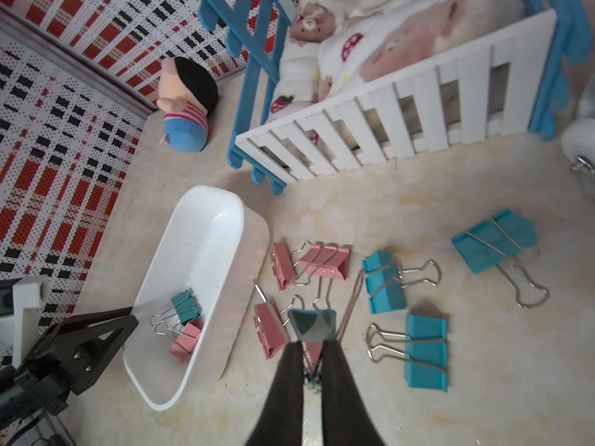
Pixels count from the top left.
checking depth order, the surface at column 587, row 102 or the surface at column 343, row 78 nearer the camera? surface at column 587, row 102
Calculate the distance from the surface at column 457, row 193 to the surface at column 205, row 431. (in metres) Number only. 0.385
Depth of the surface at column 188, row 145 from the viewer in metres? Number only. 0.497
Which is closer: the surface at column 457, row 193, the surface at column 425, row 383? surface at column 425, row 383
